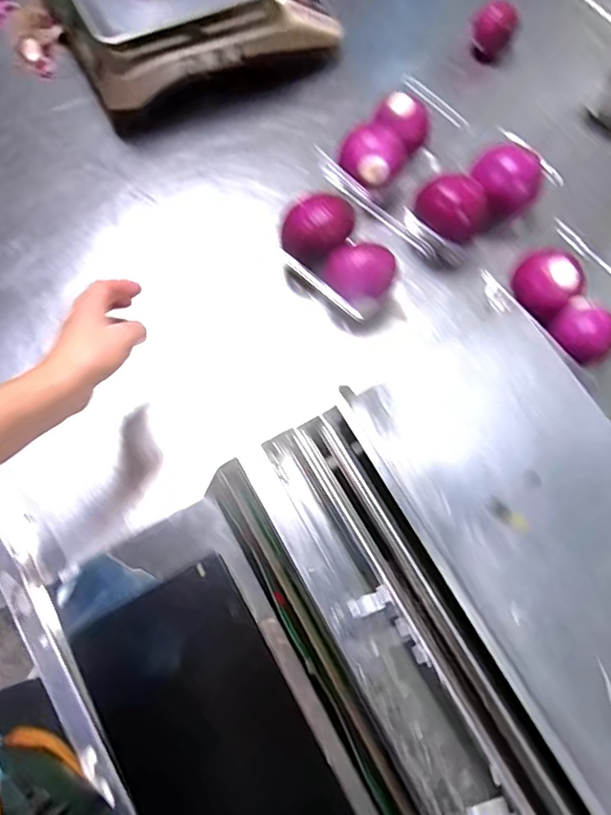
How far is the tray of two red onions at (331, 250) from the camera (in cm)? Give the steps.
Opposite edges: (286, 210), (385, 302)
Actual size ≈ 15.2 cm
Size in the image = sqrt((385 - 286)^2 + (302 - 210)^2) = 135 px
Focal length ≈ 530 px
Distance from the camera = focal length * actual size / size in the image = 530 * 15.2 / 135 = 59.7 cm
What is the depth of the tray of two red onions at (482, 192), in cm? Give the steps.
Opposite edges: (423, 255), (544, 160)
Actual size ≈ 18.4 cm
Size in the image = sqrt((544 - 423)^2 + (255 - 160)^2) = 154 px
Distance from the camera = focal length * actual size / size in the image = 530 * 18.4 / 154 = 63.3 cm
